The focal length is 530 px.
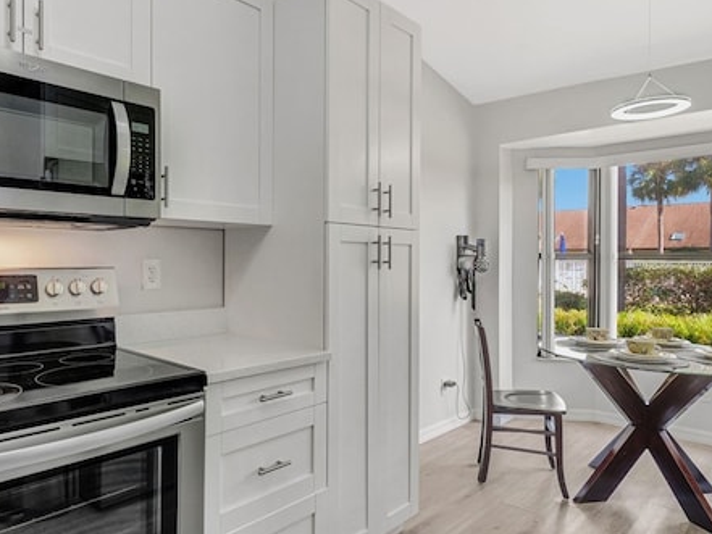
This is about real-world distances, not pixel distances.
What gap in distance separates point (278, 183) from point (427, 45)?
1978mm

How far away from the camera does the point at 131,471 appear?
136cm

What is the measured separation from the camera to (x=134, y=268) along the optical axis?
79.0 inches

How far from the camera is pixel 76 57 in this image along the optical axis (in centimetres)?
154

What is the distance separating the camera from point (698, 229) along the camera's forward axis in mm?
4086

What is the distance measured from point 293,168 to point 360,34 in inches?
23.5

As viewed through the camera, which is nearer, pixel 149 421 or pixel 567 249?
pixel 149 421

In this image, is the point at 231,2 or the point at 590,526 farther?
the point at 590,526

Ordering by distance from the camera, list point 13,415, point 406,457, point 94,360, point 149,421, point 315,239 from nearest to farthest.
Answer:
1. point 13,415
2. point 149,421
3. point 94,360
4. point 315,239
5. point 406,457

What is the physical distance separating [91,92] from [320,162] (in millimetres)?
806

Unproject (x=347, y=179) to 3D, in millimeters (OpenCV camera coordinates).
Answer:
(-36, -336, 2053)

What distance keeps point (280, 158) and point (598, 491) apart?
2314mm

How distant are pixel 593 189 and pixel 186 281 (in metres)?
3.45

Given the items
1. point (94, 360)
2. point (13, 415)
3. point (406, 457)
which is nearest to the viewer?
point (13, 415)

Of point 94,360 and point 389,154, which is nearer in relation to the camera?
point 94,360

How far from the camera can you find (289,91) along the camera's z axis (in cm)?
207

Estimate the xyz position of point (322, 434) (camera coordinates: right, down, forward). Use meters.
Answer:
(-0.13, 0.60, 1.93)

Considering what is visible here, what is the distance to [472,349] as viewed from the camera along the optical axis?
13.7 feet

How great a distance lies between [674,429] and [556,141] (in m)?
2.21

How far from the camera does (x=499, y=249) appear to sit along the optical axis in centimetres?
418

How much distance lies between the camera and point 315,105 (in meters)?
1.98

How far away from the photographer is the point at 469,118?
424 cm

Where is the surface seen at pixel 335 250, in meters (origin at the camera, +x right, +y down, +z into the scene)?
(-0.08, -0.06, 1.98)
